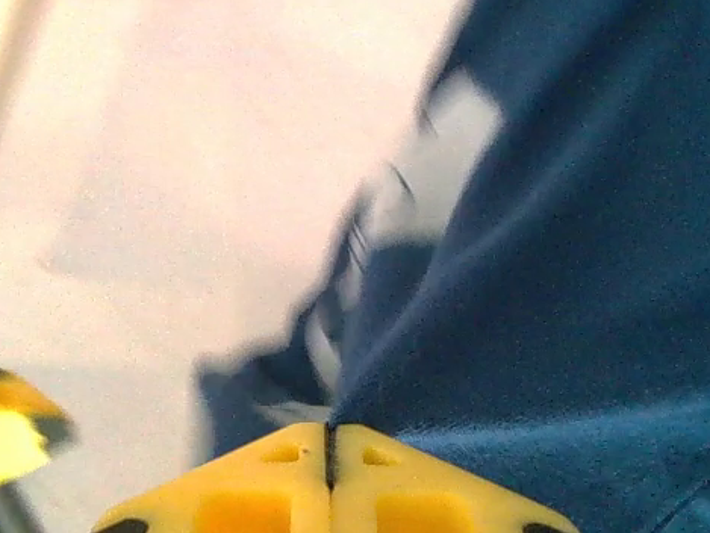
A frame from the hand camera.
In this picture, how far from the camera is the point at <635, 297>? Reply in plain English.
That's 18.9 cm.
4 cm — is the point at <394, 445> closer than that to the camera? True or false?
False
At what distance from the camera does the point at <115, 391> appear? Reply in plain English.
37.3 cm.
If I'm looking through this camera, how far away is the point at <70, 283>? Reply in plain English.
42.6 cm.
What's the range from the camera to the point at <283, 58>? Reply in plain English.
That's 33.2 cm.
